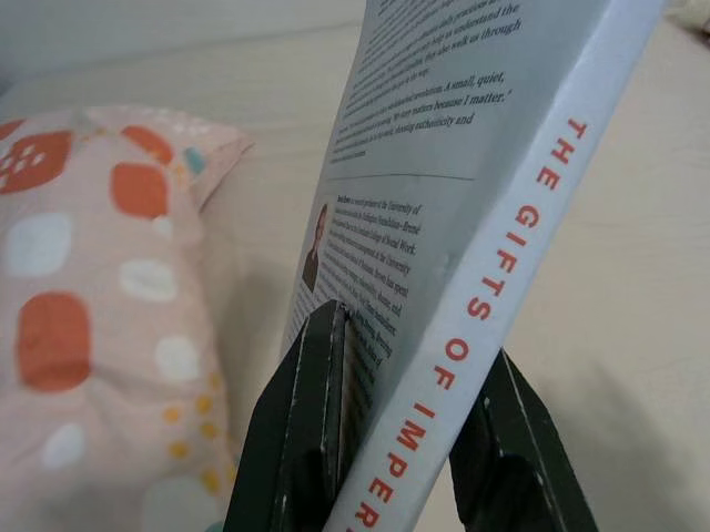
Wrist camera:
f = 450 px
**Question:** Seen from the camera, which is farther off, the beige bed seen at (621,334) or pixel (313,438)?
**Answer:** beige bed seen at (621,334)

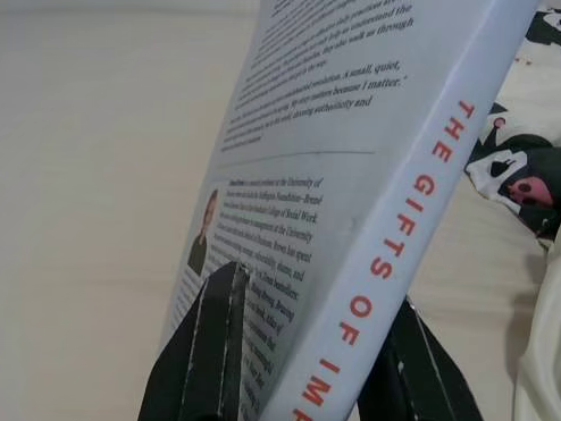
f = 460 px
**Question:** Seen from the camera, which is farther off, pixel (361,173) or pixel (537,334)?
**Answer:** pixel (537,334)

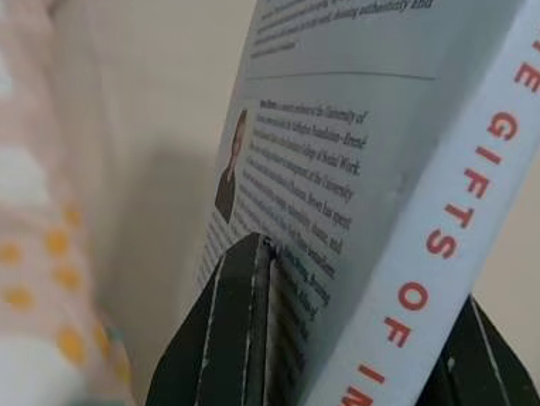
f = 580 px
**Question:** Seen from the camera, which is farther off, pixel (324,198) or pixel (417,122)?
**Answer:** pixel (324,198)

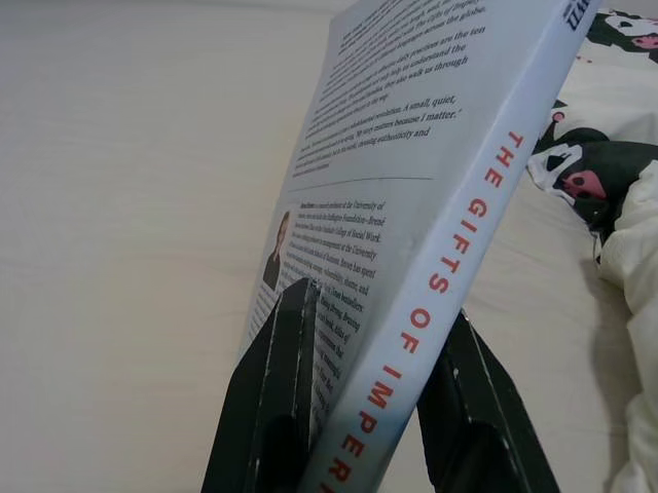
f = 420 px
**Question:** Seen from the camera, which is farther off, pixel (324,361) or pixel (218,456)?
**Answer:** pixel (324,361)

